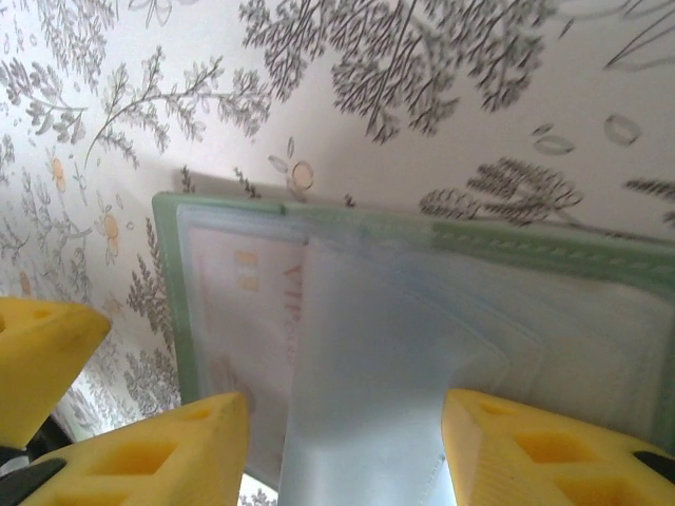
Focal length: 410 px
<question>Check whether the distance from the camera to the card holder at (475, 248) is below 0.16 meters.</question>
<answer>Yes</answer>
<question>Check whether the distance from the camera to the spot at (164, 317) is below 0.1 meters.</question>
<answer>No</answer>
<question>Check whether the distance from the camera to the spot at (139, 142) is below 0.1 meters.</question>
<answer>No</answer>
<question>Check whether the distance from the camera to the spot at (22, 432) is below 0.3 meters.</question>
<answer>Yes</answer>
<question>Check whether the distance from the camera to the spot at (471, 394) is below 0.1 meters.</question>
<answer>Yes</answer>
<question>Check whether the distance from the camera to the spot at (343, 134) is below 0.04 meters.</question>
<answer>No</answer>
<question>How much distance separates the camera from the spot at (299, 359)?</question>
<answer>0.111 meters, roughly.</answer>
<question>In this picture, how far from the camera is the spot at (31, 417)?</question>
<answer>That's 0.140 meters.</answer>
